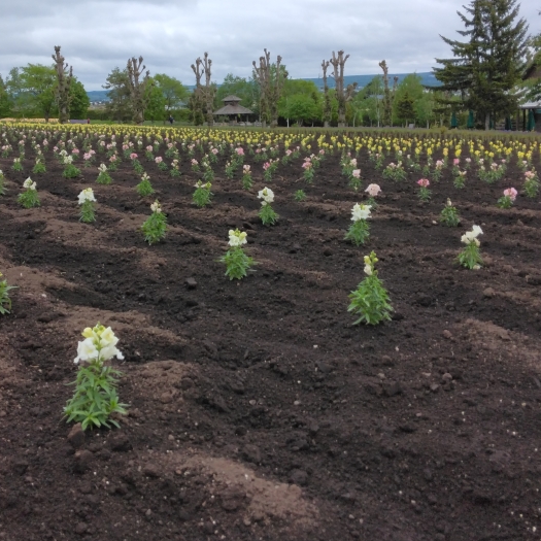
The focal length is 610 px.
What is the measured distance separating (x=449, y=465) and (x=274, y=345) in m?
2.03

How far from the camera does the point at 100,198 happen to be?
12.1m

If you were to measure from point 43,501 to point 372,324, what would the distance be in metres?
3.45

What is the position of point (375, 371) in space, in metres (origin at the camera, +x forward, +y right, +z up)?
(5.15, 0.84, -0.81)

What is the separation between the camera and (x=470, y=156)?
21.2m

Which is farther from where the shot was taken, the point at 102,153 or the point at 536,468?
the point at 102,153

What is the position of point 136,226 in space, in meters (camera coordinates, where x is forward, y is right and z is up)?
(9.35, -2.09, 0.69)

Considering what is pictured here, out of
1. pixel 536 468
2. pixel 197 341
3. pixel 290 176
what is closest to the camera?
pixel 536 468

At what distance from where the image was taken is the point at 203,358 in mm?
5339

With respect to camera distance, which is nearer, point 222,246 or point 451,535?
point 451,535

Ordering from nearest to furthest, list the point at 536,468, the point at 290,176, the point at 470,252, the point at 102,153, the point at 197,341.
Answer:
the point at 536,468 → the point at 197,341 → the point at 470,252 → the point at 290,176 → the point at 102,153

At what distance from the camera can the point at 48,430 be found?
4.03 m

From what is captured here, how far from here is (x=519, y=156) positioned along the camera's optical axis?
19.1 metres

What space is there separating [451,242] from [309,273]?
2.95m

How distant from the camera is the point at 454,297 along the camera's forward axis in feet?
22.5

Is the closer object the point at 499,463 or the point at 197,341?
the point at 499,463

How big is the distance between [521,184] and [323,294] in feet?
35.5

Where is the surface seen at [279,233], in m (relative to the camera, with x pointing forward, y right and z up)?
(9.58, 0.14, 0.59)

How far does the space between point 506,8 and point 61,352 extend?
59122 mm

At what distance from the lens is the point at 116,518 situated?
338cm

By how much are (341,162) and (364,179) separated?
6.76ft

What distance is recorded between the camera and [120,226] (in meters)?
9.42

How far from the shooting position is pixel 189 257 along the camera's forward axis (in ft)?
26.5
